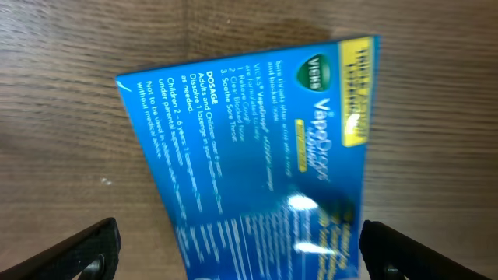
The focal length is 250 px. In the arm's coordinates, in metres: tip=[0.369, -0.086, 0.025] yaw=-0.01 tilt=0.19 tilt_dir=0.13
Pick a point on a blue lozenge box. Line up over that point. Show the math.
Blue lozenge box: pixel (251, 120)
Spot straight below the gripper: (245, 230)
Gap right in the image ≈ 0.002 m
Gap up in the image ≈ 0.044 m
Image right, in the arm's axes = (cos(yaw), sin(yaw)) = (cos(-0.01), sin(-0.01)) = (1.000, -0.010)
Image up, in the arm's axes = (-sin(yaw), cos(yaw)) = (0.010, 1.000)
Move = gap right × image right + gap up × image up = 0.002 × (1.000, -0.010) + 0.044 × (0.010, 1.000) = (0.002, 0.044) m
Goal = tip + move = (0.369, -0.086) + (0.002, 0.044) = (0.371, -0.042) m
Length of the move = √(0.002² + 0.044²) = 0.044 m
Already lined up (within 0.02 m)? 0.044 ≥ 0.02, so no
